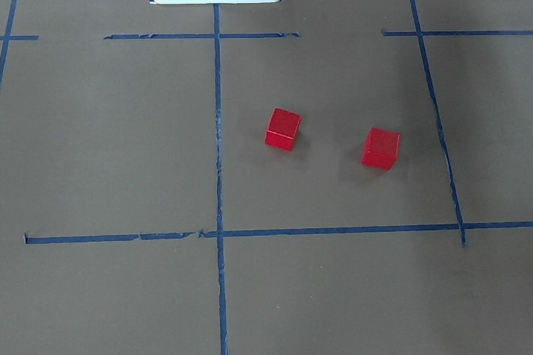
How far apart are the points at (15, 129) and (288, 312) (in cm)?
56.2
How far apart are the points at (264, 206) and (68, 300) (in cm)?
33.8
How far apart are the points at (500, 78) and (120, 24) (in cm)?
74.1
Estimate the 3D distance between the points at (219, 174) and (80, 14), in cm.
44.0
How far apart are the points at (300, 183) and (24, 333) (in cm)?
48.8
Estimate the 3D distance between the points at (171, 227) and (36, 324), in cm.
24.3
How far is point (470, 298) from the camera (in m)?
0.81
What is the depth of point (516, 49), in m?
1.02
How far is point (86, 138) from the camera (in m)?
0.90
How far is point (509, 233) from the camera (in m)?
0.85
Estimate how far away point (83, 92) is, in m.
0.93
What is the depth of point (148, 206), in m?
0.85
